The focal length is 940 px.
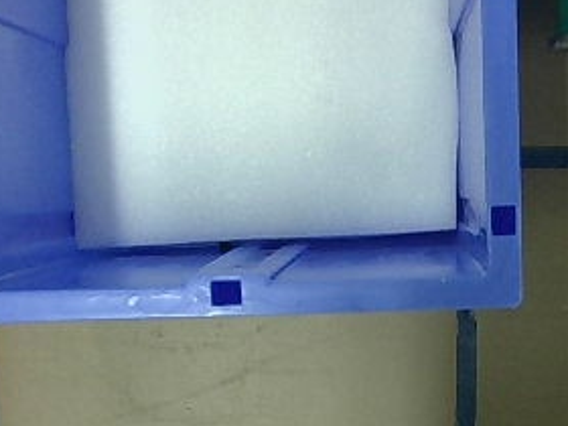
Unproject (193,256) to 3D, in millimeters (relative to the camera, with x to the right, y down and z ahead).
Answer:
(-41, 20, 434)

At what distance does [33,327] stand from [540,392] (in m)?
0.256

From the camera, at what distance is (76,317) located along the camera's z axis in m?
0.333

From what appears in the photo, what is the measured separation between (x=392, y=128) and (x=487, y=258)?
11.7cm

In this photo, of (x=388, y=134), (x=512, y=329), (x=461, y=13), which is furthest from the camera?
(x=512, y=329)

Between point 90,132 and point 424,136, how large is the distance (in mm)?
149

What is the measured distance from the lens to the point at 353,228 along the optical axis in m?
0.424

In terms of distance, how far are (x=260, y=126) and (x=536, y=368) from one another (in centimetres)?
17.8

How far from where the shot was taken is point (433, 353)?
45.7 cm

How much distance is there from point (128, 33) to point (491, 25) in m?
0.181

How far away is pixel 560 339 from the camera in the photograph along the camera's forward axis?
44.9 centimetres

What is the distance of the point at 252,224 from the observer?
429mm

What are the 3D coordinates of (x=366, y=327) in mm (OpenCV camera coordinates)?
(41, 57, 461)

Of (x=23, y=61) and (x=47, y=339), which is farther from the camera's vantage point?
(x=47, y=339)

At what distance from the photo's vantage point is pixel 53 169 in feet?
1.377

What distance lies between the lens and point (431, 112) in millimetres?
417

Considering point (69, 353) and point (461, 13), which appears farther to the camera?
point (69, 353)

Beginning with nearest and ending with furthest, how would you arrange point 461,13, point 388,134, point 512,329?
1. point 461,13
2. point 388,134
3. point 512,329

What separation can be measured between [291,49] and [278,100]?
0.074 feet

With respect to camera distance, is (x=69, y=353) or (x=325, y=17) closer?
(x=325, y=17)

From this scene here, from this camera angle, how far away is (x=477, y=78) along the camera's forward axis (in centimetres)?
33.3

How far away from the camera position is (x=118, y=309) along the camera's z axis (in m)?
0.331

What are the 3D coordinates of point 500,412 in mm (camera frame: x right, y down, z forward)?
(107, 99, 454)
